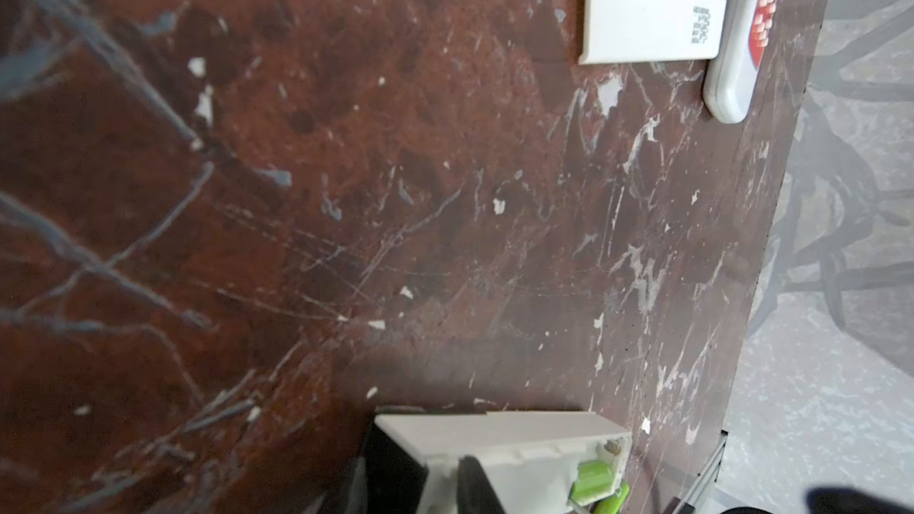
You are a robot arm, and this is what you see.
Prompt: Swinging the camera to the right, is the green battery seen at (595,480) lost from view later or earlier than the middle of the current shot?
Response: later

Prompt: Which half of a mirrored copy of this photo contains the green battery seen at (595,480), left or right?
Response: left

